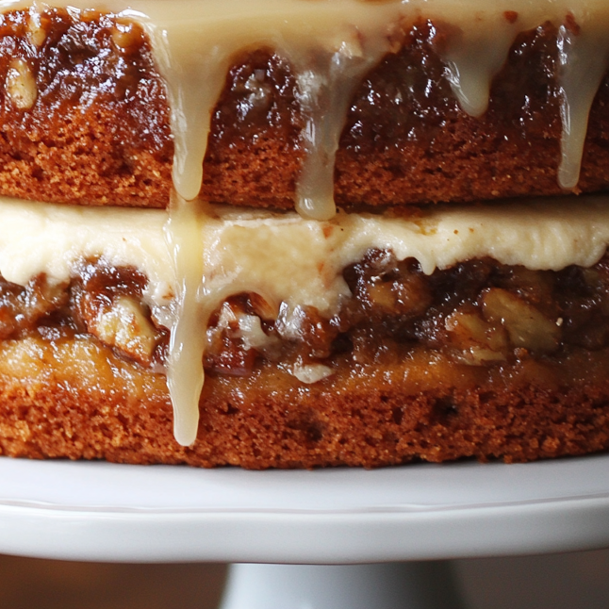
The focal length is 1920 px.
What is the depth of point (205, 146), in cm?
30.5
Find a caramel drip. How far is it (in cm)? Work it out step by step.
Position in the image: (187, 316)
Edge pixels: (187, 200), (187, 443)
Size in the image = 443 − 200 = 243 px
Physical size ≈ 3.9 cm
Depth = focal length × physical size / size in the image = 1920 × 3.9 / 243 = 30.8 cm
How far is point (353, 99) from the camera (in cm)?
30.3
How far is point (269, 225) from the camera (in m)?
0.31
